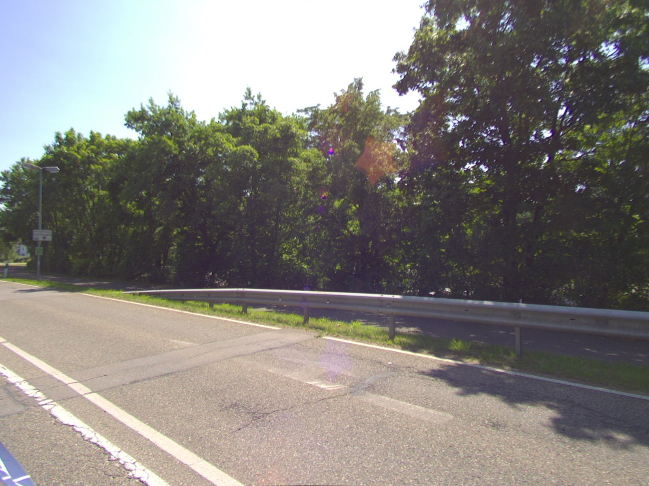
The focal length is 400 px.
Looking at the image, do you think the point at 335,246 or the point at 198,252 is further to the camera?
the point at 198,252

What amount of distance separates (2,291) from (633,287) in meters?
19.3

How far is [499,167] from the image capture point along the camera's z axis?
1161 centimetres

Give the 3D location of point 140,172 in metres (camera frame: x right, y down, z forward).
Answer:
(-10.19, -3.81, 22.11)

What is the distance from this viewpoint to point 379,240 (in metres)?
13.9

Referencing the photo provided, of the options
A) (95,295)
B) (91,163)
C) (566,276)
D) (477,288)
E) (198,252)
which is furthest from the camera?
(91,163)

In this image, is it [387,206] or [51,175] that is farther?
[51,175]

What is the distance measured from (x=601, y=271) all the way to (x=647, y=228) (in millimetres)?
1246

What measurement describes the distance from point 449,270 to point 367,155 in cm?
459

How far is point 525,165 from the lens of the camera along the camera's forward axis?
9964 mm

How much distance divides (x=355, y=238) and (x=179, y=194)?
1118 cm

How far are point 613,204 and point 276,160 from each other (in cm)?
1329

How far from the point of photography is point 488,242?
11.0 meters

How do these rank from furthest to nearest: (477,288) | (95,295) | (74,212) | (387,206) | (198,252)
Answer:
(74,212) → (198,252) → (387,206) → (95,295) → (477,288)

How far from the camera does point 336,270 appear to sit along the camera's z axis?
52.5 ft

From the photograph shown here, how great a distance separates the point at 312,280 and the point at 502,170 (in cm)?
789

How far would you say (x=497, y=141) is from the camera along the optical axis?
32.7 ft

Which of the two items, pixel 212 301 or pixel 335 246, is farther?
pixel 335 246

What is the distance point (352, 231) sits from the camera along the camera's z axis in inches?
589

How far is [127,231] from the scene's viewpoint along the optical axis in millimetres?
25414

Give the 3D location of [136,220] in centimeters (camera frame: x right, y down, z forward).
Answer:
(-1084, -127, 2297)

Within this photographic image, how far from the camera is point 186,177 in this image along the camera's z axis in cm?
1851

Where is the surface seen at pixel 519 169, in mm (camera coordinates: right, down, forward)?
(5032, -1848, 10644)
